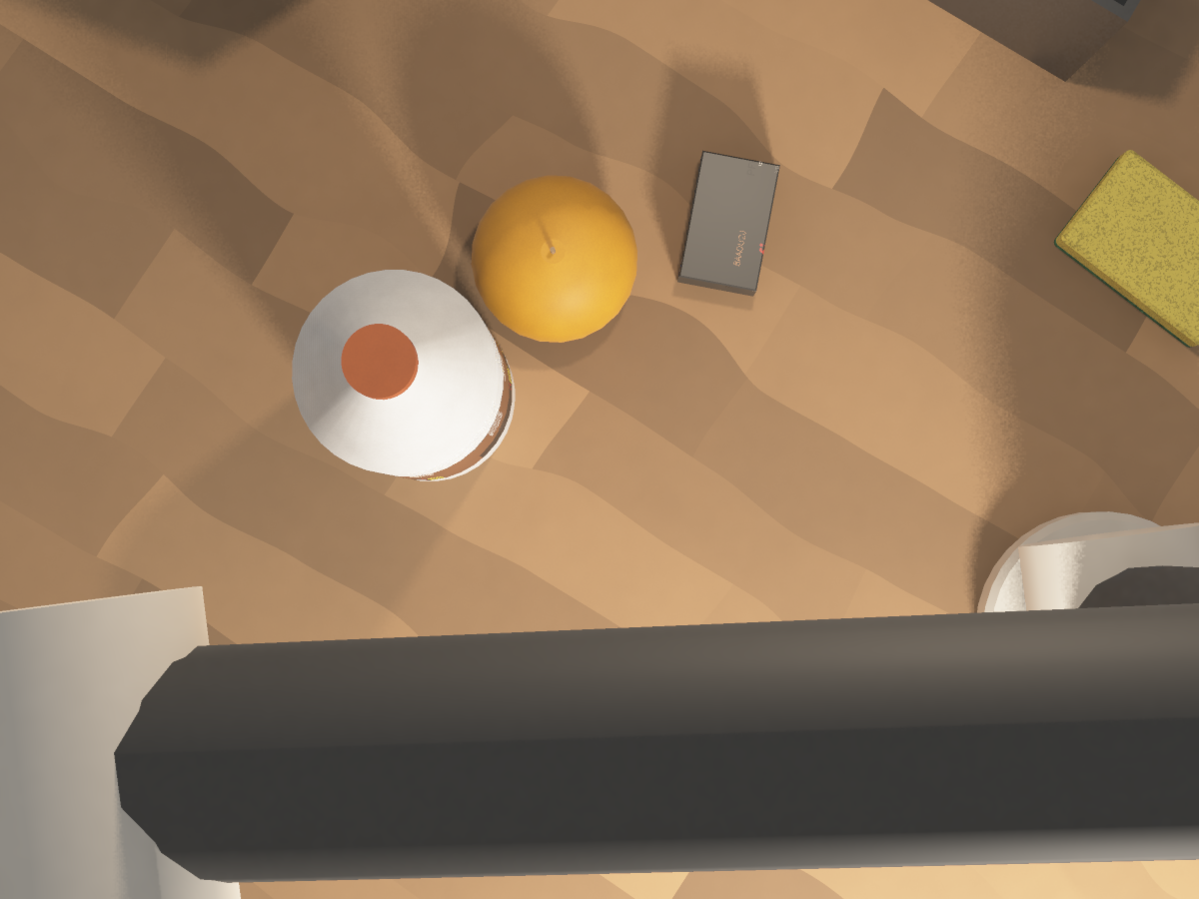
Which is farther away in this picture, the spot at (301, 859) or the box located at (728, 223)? the box located at (728, 223)
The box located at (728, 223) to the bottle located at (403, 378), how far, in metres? about 0.33m
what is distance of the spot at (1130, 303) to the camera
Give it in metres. about 1.40m
